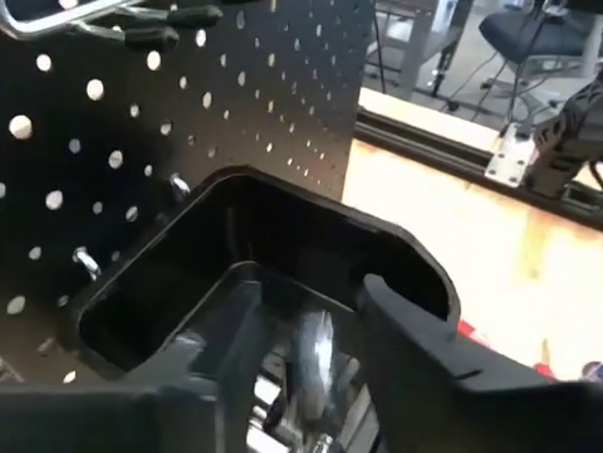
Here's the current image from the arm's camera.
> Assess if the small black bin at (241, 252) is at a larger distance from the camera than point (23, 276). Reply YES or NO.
YES
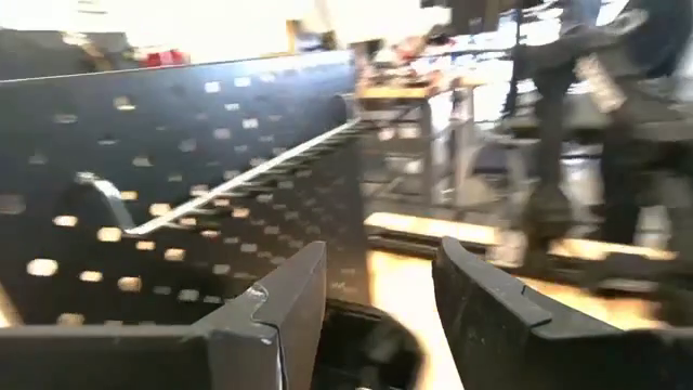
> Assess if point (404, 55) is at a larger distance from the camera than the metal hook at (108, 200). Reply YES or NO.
YES
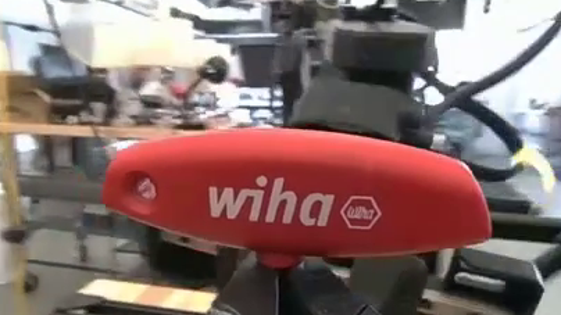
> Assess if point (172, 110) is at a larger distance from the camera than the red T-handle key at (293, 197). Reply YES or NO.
YES
